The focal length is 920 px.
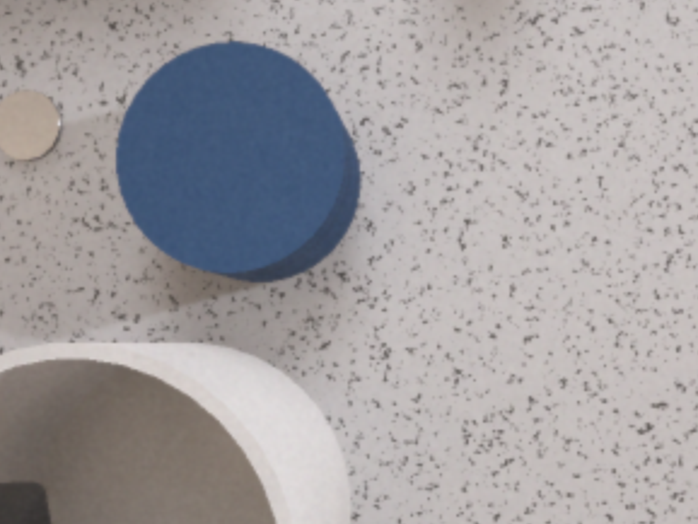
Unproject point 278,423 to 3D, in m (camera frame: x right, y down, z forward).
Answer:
(-0.015, 0.034, 0.191)

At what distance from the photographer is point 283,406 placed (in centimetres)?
20.8

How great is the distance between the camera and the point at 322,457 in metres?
0.213

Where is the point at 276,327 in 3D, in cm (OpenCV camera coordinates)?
(-1.9, 1.8, 24.6)

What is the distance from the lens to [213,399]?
0.169 m

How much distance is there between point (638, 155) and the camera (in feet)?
0.780

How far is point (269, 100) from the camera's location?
0.216 m

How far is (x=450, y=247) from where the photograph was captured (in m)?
0.242

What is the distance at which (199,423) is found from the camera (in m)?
0.242

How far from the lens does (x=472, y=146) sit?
9.59 inches
